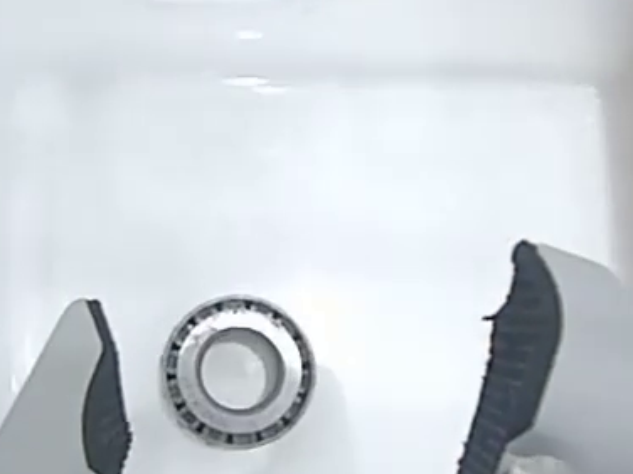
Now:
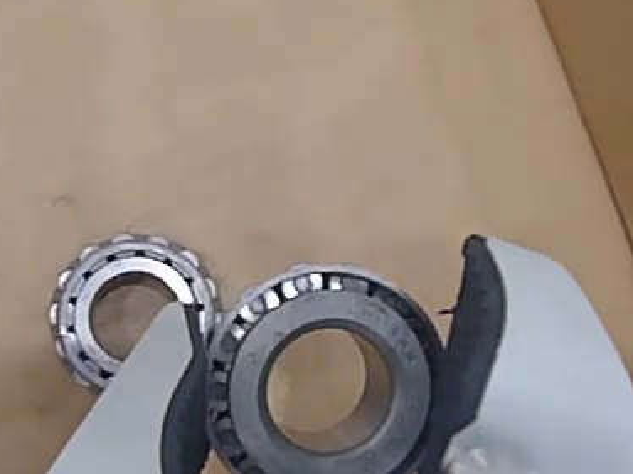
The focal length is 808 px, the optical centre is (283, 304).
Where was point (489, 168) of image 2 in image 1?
out of view
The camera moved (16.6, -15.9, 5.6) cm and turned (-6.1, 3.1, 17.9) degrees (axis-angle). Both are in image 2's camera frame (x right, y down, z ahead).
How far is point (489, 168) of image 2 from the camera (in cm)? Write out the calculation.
In image 1: out of view, so can't triangulate
Depth by eye ≈ 18.9 cm
